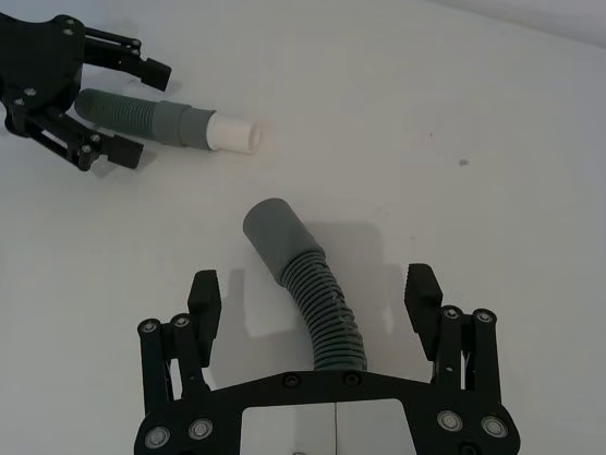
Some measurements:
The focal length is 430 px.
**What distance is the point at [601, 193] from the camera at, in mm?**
Approximately 223 millimeters.

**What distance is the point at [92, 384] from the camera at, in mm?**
Approximately 196 millimeters.

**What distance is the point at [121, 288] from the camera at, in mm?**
Approximately 221 millimeters.

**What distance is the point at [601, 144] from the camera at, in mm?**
Approximately 239 millimeters.

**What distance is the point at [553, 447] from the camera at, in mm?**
Approximately 164 millimeters.

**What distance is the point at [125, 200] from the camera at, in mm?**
Approximately 253 millimeters.

